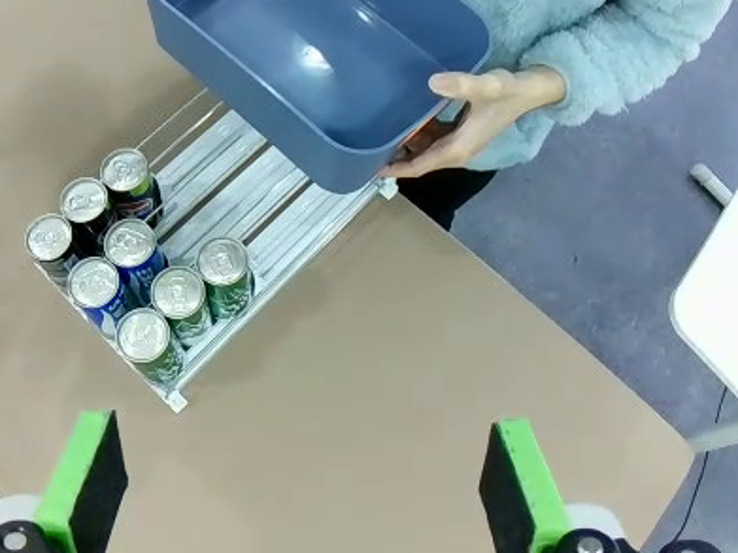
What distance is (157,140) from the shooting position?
823mm

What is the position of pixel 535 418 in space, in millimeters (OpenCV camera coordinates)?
(195, 165, 769)

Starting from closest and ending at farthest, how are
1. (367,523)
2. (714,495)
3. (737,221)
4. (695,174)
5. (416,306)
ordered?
(367,523), (416,306), (737,221), (714,495), (695,174)

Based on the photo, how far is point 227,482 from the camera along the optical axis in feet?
2.297

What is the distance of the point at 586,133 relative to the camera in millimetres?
2019

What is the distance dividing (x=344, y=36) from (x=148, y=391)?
1.429 ft

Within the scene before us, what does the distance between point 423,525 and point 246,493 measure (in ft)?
0.643

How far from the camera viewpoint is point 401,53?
2.129 feet

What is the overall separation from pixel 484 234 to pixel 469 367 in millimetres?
1125

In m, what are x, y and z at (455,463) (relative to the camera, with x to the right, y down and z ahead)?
(0.099, 0.208, 0.738)

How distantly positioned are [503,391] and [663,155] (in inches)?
62.16

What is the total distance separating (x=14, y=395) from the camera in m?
0.694

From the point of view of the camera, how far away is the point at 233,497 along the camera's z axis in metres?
0.696

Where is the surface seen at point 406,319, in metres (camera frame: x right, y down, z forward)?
(0.044, 0.050, 0.787)

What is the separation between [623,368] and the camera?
1794 mm

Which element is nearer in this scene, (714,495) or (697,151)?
(714,495)

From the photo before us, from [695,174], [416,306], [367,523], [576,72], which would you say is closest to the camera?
[576,72]

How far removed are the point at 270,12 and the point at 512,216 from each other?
1347 mm

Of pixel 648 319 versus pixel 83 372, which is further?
pixel 648 319

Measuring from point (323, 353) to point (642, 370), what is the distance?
4.385 ft

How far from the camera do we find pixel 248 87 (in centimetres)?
53.3

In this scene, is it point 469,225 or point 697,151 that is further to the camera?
point 697,151

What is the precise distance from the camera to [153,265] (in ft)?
2.142
